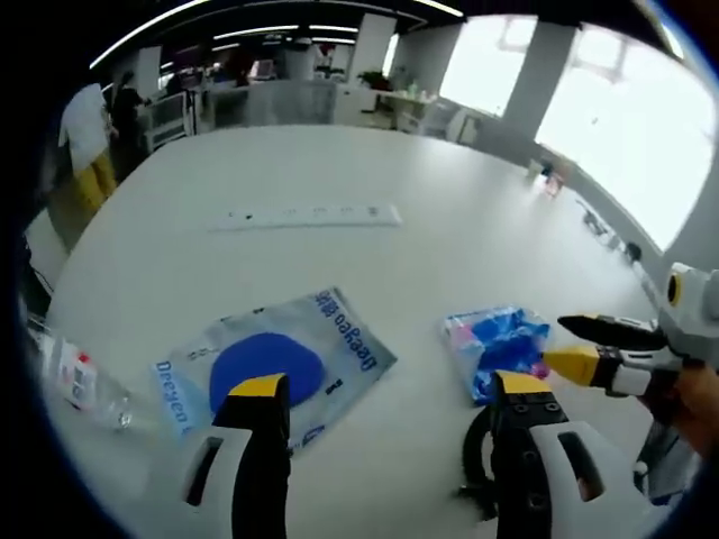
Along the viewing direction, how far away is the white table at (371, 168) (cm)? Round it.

around 50 centimetres

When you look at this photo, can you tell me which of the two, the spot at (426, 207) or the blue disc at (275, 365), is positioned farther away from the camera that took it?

the spot at (426, 207)

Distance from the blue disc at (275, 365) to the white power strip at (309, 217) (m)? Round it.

around 0.23 metres

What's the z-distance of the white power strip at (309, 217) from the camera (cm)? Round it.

around 34 centimetres

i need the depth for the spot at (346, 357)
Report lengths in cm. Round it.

around 20 centimetres

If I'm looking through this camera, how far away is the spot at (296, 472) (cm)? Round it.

around 13 centimetres

